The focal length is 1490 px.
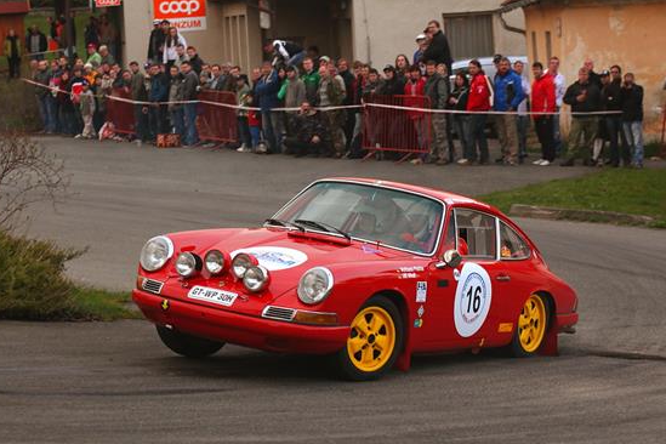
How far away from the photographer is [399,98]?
27.4m

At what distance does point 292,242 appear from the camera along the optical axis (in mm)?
11100

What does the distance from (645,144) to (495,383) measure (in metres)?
18.7

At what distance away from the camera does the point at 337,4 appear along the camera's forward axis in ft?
141

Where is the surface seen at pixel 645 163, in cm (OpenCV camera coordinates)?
(574, -108, 2734)

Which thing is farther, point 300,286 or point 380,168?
point 380,168

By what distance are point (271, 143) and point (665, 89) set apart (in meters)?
7.90

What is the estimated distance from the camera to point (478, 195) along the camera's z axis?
2402 cm

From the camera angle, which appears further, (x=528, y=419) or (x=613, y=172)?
(x=613, y=172)

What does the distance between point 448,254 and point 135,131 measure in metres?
23.4

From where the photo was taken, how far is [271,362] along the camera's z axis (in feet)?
38.1

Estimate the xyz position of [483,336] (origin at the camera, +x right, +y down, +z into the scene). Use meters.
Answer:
(1.22, 0.93, 12.10)

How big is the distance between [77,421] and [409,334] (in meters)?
3.21

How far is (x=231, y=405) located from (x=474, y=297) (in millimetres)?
3061

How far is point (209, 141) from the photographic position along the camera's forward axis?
1276 inches

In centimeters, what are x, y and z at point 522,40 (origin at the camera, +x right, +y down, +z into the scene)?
(503, -482, 3957)

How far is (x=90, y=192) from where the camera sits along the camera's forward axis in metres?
24.9

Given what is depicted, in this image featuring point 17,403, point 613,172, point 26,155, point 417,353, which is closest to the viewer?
point 17,403

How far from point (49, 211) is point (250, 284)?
11883mm

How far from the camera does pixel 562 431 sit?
930cm

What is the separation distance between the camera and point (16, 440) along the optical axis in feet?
26.3

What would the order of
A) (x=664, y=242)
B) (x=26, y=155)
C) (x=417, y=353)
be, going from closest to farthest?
(x=417, y=353) < (x=26, y=155) < (x=664, y=242)
